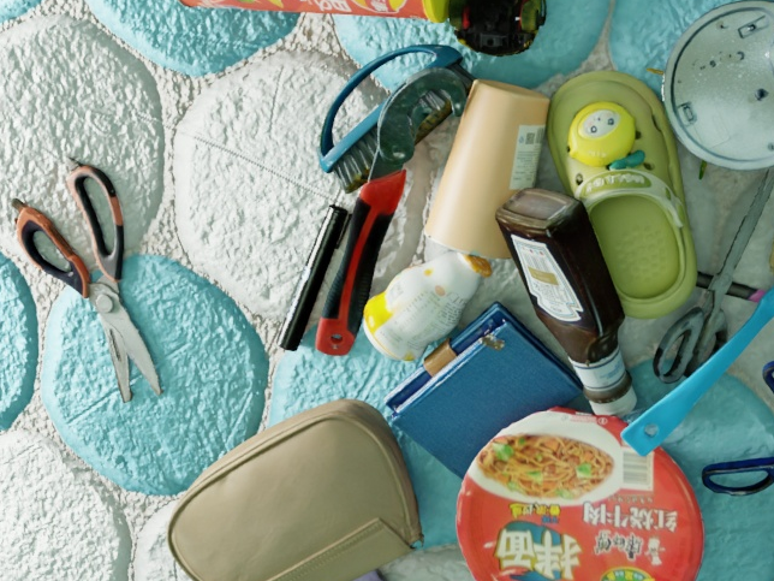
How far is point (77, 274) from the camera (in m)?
0.980
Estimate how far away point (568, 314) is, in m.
0.800
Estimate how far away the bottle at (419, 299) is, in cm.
87.9
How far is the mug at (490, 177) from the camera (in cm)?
83.3
